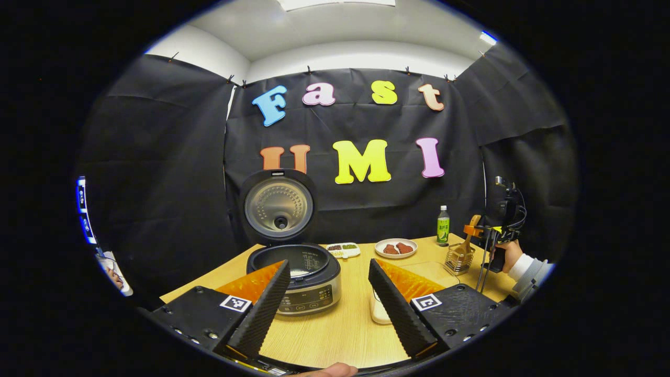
1. Say which is more distant from the camera: the silver rice cooker at (x=303, y=283) or point (x=199, y=255).
point (x=199, y=255)
2. Say which is more distant from the camera: the white container at (x=378, y=309) or point (x=209, y=199).
point (x=209, y=199)
3. Say which is more distant from the camera: point (x=227, y=232) or point (x=417, y=244).
point (x=227, y=232)
